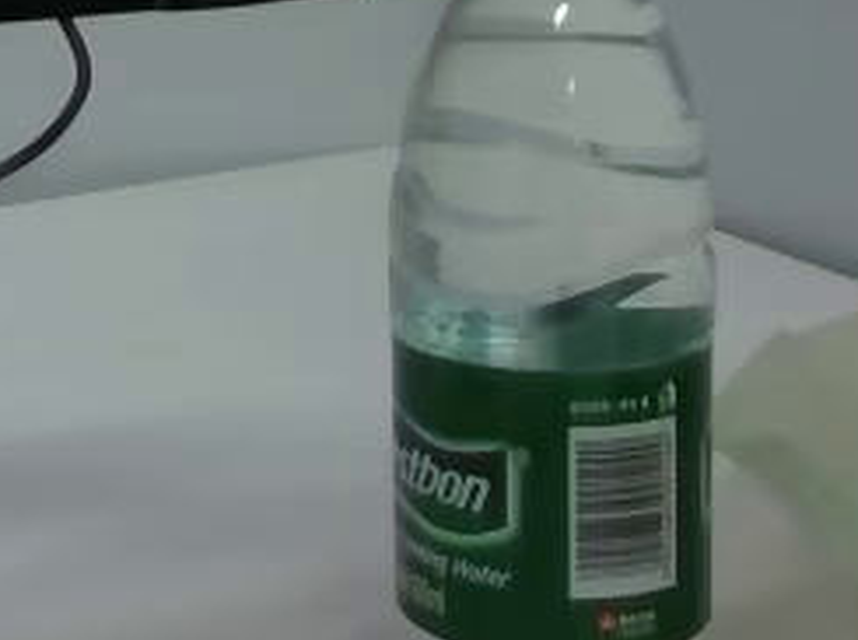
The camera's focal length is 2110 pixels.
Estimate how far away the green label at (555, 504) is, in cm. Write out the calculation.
Physical span ≈ 5.6 cm
Edge pixels: (397, 502), (705, 506)
Apparent span = √((705 − 397)² + (506 − 502)²) = 308 px
Depth = focal length × physical span / apparent span = 2110 × 5.6 / 308 = 38.4 cm
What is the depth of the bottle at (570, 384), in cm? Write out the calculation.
Physical span ≈ 5.6 cm
Edge pixels: (397, 384), (709, 384)
Apparent span = 709 − 397 = 312 px
Depth = focal length × physical span / apparent span = 2110 × 5.6 / 312 = 37.9 cm
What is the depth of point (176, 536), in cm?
51.4
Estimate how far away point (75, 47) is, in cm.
82.8
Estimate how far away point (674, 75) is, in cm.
38.7
